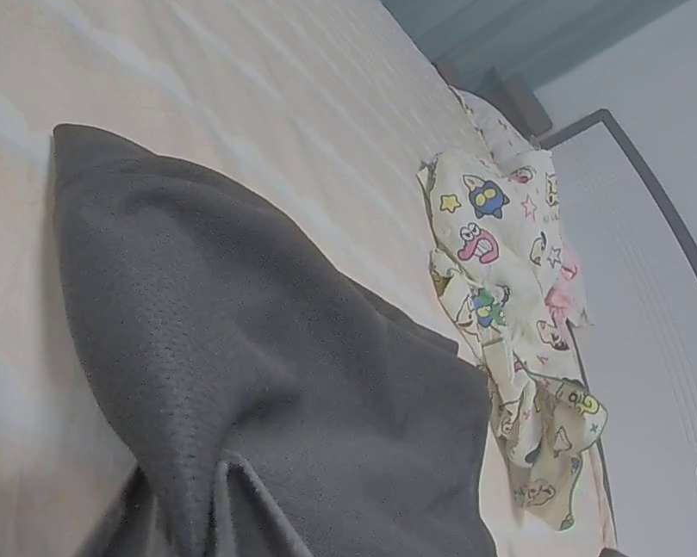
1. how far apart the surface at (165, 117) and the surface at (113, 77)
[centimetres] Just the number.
2.9
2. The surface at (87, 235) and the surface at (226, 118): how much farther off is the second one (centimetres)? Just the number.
12.0
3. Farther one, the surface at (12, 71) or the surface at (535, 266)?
surface at (535, 266)
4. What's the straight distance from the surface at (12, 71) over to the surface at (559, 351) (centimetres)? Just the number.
49.1
